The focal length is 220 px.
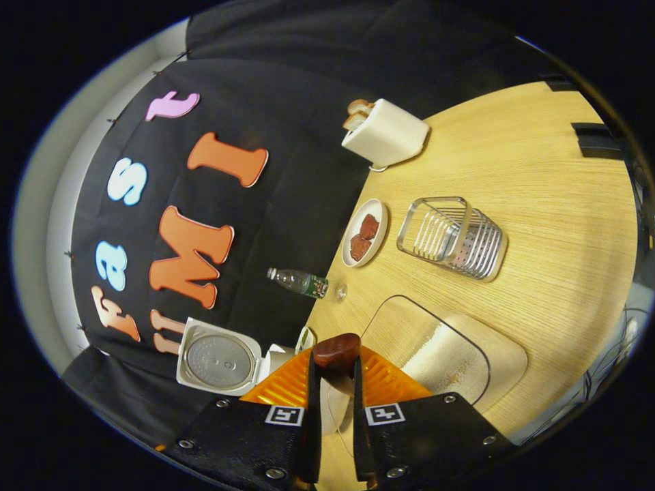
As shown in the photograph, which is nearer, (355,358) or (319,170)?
(355,358)

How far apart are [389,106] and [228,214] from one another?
641 millimetres

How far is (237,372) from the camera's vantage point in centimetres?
55.5

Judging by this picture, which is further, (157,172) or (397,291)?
(157,172)

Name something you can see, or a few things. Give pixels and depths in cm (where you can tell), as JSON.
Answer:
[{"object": "clear glass dish", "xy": [507, 348]}, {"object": "wooden table", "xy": [548, 177]}, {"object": "water bottle", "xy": [301, 281]}, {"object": "wire chopstick holder", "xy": [454, 237]}, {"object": "dark wooden spoon handle", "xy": [337, 351], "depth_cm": 11.1}]

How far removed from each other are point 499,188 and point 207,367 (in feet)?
2.80

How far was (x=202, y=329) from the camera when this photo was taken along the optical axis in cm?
53.8

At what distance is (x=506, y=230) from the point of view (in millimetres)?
208

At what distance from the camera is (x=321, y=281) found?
587 millimetres

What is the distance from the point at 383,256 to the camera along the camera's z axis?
49.9cm

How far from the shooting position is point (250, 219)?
0.75 metres

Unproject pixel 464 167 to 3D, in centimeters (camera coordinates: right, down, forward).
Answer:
(24.3, -16.1, 31.3)

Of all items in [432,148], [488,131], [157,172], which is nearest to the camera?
[488,131]

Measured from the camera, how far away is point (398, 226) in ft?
1.57

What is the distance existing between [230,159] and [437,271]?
75.7cm

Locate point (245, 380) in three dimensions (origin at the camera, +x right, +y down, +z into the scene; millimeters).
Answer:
(-266, 486, 533)

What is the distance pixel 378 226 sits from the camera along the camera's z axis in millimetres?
541

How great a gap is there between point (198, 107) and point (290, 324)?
1125 millimetres
